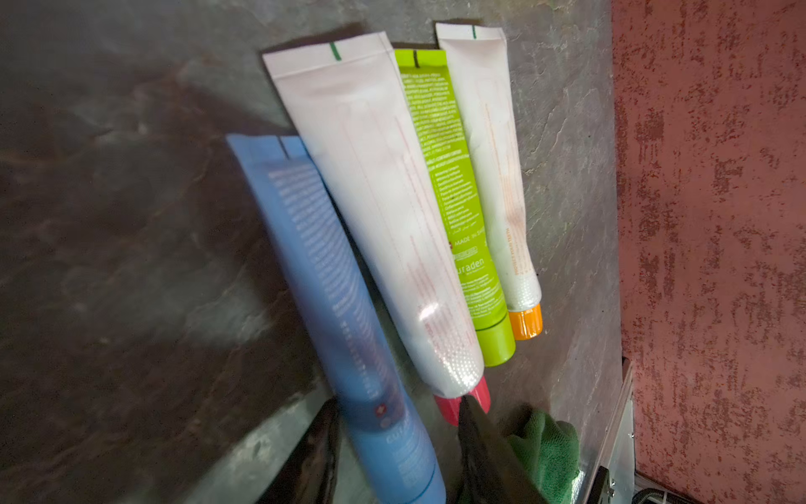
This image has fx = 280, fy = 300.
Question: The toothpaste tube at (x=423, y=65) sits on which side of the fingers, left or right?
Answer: right

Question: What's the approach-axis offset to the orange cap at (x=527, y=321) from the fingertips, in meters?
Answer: roughly 0.072 m

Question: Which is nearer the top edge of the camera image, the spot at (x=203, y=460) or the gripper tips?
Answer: the gripper tips

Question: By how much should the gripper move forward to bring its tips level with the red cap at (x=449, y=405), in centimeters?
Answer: roughly 2.5 cm

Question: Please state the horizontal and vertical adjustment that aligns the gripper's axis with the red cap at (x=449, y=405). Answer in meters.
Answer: 0.023 m right; 0.033 m down

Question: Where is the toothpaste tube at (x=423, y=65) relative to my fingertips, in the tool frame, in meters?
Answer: 0.011 m right; 0.100 m up; 0.092 m forward

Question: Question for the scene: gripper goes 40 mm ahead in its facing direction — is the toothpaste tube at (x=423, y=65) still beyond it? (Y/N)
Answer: Y

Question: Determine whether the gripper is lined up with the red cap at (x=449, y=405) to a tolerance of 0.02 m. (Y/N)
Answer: N

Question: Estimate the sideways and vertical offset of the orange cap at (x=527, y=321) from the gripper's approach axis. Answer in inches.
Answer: 3.0 in right; 1.0 in down

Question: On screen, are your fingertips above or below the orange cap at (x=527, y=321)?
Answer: below

